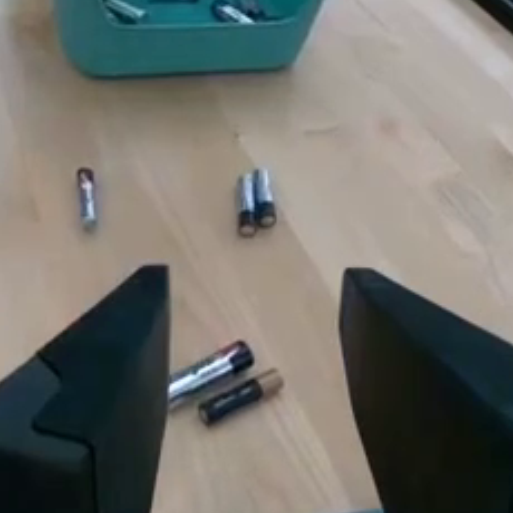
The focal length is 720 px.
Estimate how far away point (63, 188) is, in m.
0.432
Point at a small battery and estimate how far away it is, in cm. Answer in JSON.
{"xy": [244, 181], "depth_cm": 44.2}
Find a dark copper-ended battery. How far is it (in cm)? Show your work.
Position in the image: (255, 391)
Edge pixels: (202, 416), (280, 377)
Span in the image = sqrt((280 - 202)**2 + (416 - 377)**2) = 87 px
Real span ~ 4.3 cm
Depth = focal length * real span / span in the image = 720 * 4.3 / 87 = 35.6 cm
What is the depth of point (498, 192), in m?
0.476
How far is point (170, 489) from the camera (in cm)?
30.6
